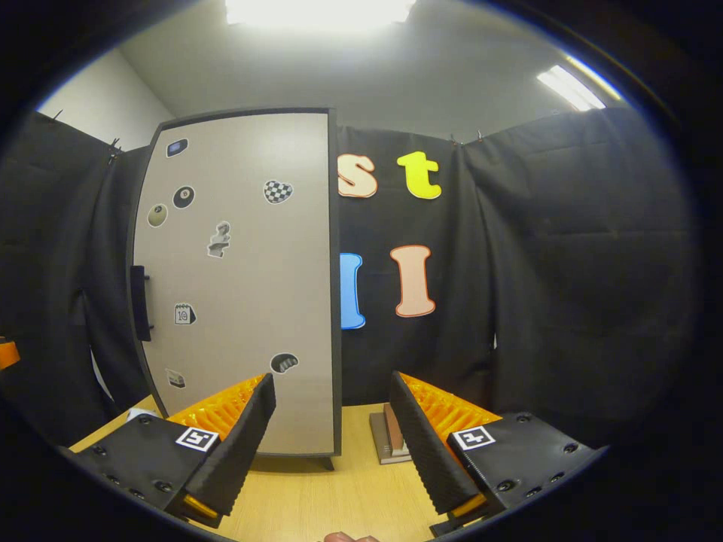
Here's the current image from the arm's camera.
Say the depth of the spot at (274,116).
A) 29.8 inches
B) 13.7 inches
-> B) 13.7 inches
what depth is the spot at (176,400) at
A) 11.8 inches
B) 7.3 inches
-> A) 11.8 inches
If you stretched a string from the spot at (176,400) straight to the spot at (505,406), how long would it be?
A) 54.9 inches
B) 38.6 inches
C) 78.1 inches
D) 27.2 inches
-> B) 38.6 inches
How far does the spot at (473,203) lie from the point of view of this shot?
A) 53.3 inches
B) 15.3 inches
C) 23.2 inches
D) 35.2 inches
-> D) 35.2 inches
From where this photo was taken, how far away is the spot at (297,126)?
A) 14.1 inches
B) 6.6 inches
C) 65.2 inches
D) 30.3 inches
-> A) 14.1 inches
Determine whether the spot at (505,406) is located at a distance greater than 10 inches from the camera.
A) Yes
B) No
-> A) Yes
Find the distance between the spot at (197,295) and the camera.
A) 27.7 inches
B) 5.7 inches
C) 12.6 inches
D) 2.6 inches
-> C) 12.6 inches
